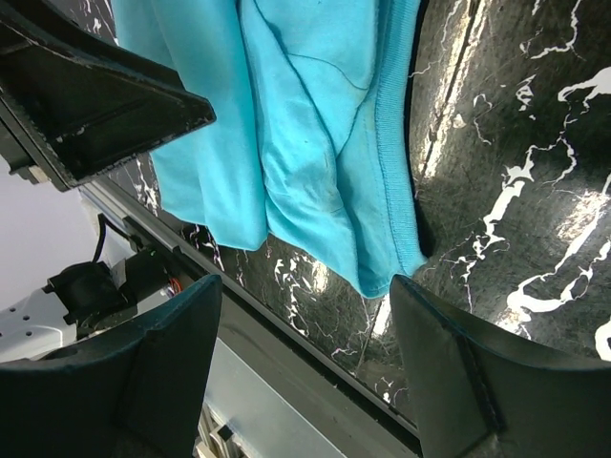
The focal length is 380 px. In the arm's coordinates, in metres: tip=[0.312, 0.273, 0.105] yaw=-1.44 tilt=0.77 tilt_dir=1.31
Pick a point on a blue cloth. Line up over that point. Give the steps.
Blue cloth: pixel (300, 161)
Where the gripper would land: (421, 194)
Offset right in the picture ≈ -0.081 m
Offset up in the picture ≈ 0.000 m
Picture right, in the arm's axes = (cos(yaw), sin(yaw)) = (cos(-1.44), sin(-1.44)) = (0.130, -0.991)
Picture up, in the arm's axes = (-sin(yaw), cos(yaw)) = (0.991, 0.130)
Move = offset right * picture right + offset up * picture up = -0.081 * (0.130, -0.991) + 0.000 * (0.991, 0.130) = (-0.011, 0.080) m
Target = tip + move = (0.312, 0.273) + (-0.011, 0.080) = (0.301, 0.353) m
Length of the move = sqrt((-0.011)^2 + 0.080^2) = 0.081 m
Already lined up (within 0.02 m)? 0.081 >= 0.02, so no
